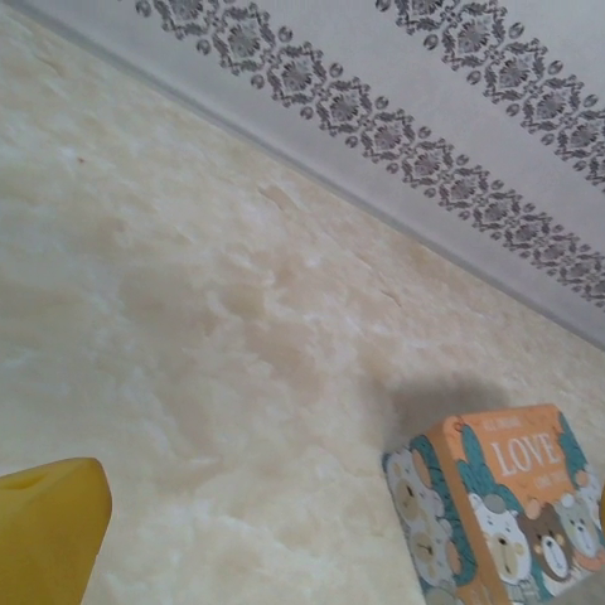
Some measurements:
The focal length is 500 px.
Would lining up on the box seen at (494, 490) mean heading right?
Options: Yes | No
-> Yes
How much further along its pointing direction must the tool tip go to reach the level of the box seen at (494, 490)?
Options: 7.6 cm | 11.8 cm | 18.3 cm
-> 18.3 cm
